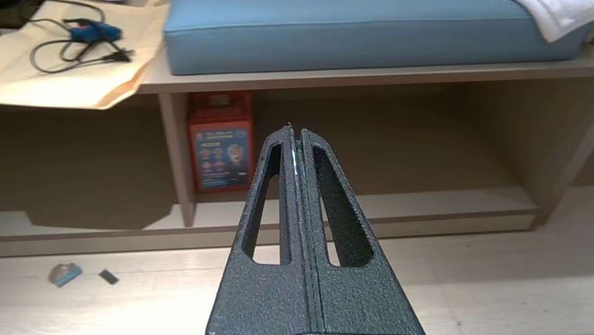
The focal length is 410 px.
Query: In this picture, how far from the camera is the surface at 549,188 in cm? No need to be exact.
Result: Looks like 93 cm.
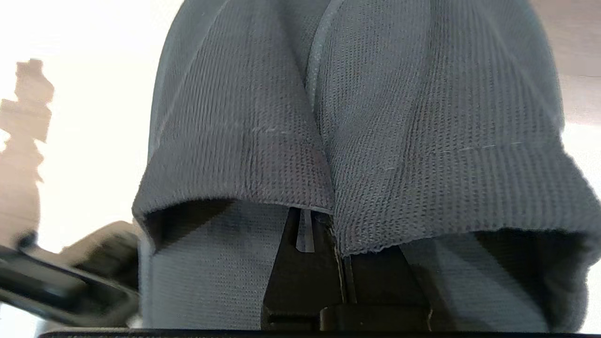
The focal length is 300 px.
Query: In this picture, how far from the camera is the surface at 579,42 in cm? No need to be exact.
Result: Looks like 40 cm.
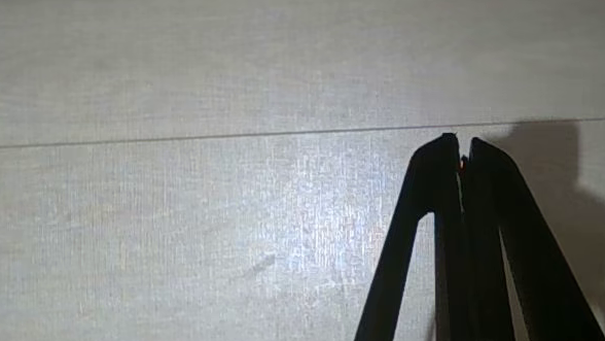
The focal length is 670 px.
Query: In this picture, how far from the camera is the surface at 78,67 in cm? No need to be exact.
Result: Looks like 61 cm.
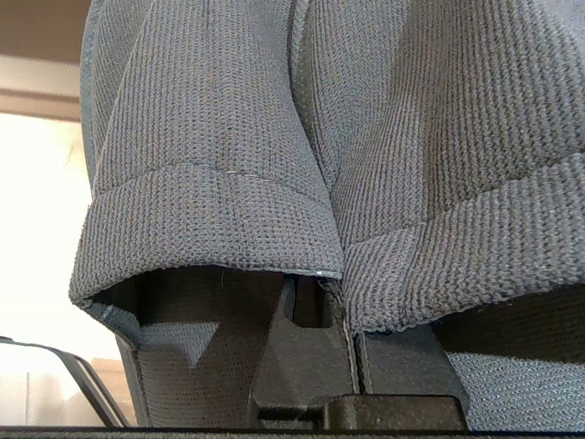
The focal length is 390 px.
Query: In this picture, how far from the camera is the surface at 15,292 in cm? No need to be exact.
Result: Looks like 63 cm.
